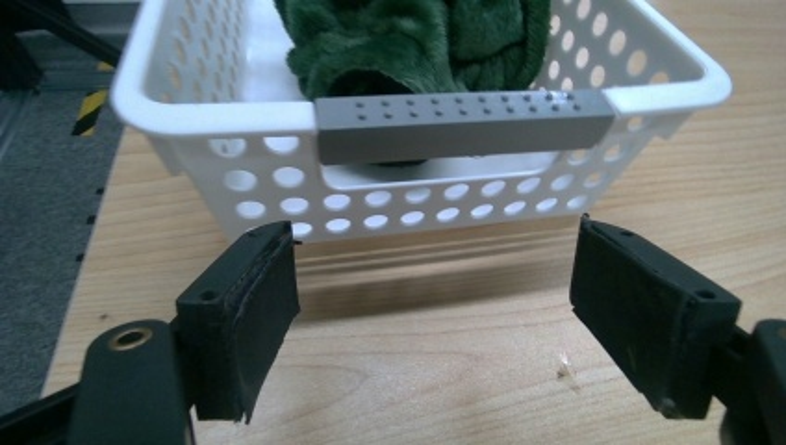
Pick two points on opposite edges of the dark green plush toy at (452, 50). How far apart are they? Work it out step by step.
Physical span ≈ 11.7 cm
Edge pixels: (293, 50), (544, 50)
Span in the image = 544 - 293 = 251 px
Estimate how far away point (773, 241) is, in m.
0.183
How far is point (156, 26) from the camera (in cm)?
11.7
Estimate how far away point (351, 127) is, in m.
0.095
